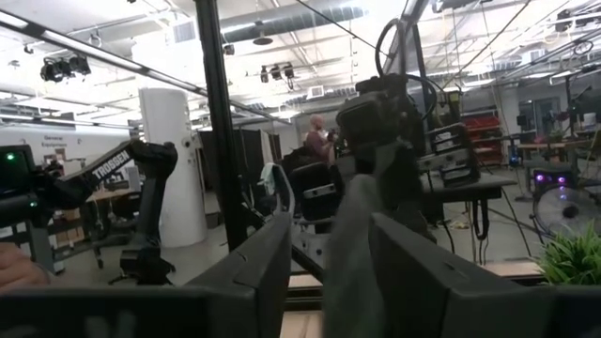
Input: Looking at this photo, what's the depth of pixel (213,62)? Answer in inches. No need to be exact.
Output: Pixel (213,62) sits about 25 inches away.
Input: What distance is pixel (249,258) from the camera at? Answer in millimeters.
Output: The camera is 70 millimeters from pixel (249,258).
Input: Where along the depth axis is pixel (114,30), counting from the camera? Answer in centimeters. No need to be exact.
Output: It's 344 centimeters away.
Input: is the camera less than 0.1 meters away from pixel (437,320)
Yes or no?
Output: Yes.
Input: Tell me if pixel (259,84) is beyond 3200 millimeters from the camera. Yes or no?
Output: Yes.
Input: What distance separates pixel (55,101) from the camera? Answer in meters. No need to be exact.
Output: 4.28 meters from the camera.
